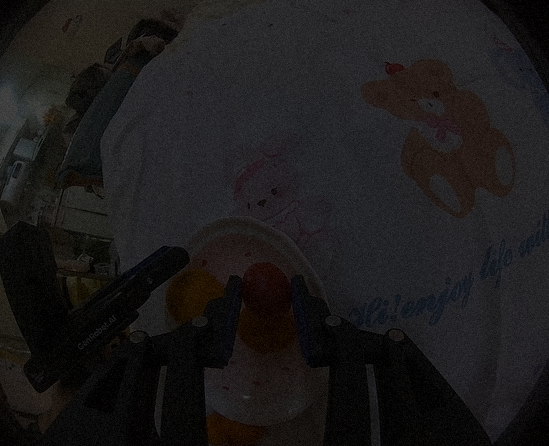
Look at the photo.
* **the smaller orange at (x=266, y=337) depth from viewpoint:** 14 centimetres
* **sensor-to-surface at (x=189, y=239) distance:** 21 centimetres
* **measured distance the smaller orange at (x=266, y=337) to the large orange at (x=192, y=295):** 7 centimetres
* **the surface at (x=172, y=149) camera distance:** 29 centimetres
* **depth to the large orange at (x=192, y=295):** 17 centimetres
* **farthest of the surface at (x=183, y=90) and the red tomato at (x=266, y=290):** the surface at (x=183, y=90)
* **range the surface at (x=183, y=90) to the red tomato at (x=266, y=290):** 31 centimetres
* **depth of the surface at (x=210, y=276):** 18 centimetres
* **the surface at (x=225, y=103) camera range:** 24 centimetres
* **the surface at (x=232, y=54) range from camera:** 26 centimetres
